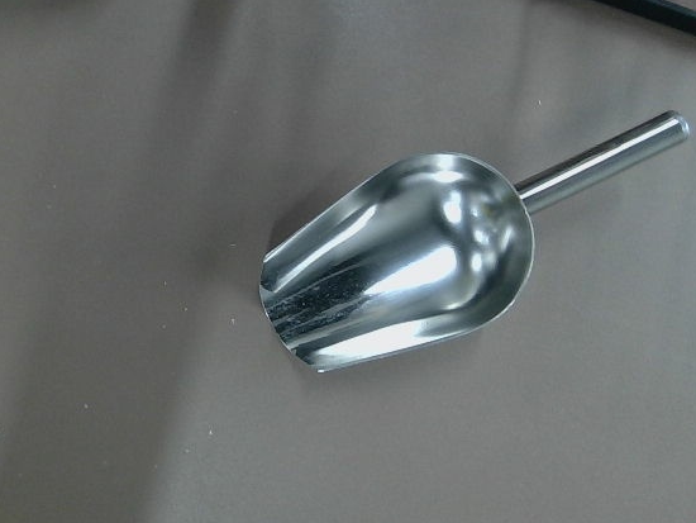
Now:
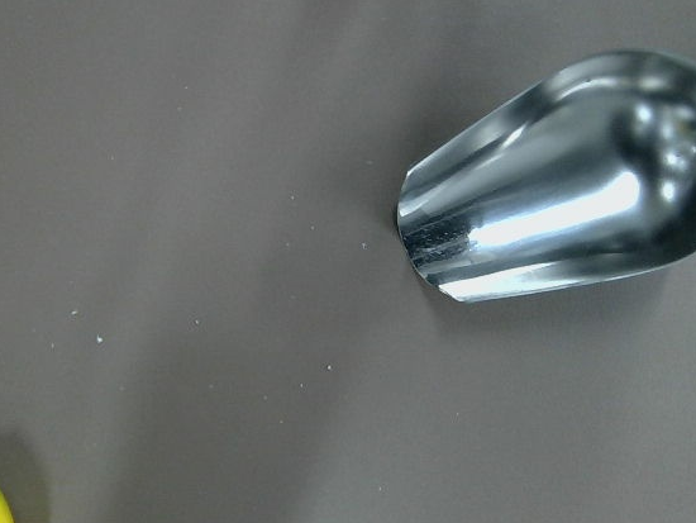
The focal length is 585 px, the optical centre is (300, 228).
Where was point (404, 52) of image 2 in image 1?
[257, 143]
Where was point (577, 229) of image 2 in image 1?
[409, 298]
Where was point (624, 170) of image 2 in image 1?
[444, 245]
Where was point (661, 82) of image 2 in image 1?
[463, 175]
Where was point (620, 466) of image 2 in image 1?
[456, 485]
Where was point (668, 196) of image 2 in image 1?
[477, 266]
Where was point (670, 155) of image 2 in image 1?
[477, 231]
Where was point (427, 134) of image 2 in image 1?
[282, 217]
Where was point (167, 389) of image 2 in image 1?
[63, 471]
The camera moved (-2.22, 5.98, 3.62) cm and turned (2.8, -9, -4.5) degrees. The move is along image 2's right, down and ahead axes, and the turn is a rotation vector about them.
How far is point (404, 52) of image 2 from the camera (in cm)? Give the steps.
In image 1: (257, 143)
Lens distortion: small
Corrected for the turn = (257, 143) rotated by (-2.8, 9, 4.5) degrees = (355, 172)
Disparity in y = 172 − 52 = 120 px
Pixels from centre = 172 − 228 = -56 px
Depth = (focal length × move down − pixels from centre × move ahead) / disparity = (585 × 5.98 − (-56) × 3.62) / 120 = (3498.3 − (-202.72)) / 120 = 3701.02 / 120 = 30.8 cm
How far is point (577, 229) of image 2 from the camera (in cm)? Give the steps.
In image 1: (409, 298)
Lens distortion: small
Corrected for the turn = (409, 298) rotated by (-2.8, 9, 4.5) degrees = (502, 343)
Disparity in y = 343 − 229 = 114 px
Pixels from centre = 343 − 228 = 115 px
Depth = (focal length × move down − pixels from centre × move ahead) / disparity = (585 × 5.98 − 115 × 3.62) / 114 = (3498.3 − 416.3) / 114 = 3082 / 114 = 27.0 cm
